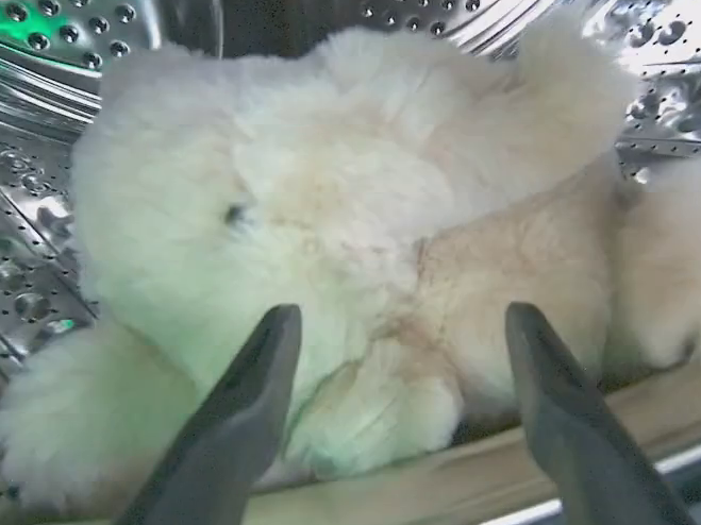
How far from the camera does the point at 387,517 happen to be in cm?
11.8

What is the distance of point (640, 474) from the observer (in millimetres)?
61

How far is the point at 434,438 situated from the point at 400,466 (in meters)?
0.011

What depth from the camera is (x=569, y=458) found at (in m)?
0.069

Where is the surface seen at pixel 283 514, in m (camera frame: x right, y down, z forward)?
(-0.016, 0.059, 0.122)

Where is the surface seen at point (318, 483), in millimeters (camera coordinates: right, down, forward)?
(-8, 56, 131)

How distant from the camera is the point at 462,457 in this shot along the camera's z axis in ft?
0.426

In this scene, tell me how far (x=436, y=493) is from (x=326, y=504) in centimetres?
2.7

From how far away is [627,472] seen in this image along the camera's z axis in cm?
6.1

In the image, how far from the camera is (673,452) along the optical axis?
111 millimetres

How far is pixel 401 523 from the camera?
116mm

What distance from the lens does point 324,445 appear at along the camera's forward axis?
0.436 feet
